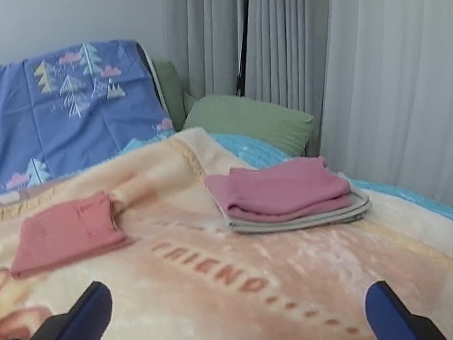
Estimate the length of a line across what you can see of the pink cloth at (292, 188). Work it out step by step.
Actual size ≈ 19.2 cm
Edges: (217, 201), (347, 180)
Size in the image = sqrt((347 - 217)^2 + (201 - 180)^2) = 132 px
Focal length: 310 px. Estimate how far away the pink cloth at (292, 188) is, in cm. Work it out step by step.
Distance = focal length * actual size / size in the image = 310 * 19.2 / 132 = 45.1 cm
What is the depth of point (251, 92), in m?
1.224
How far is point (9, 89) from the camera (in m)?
0.845
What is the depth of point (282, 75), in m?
1.077
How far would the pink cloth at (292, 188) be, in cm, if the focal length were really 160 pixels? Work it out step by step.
Distance = focal length * actual size / size in the image = 160 * 19.2 / 132 = 23.3 cm
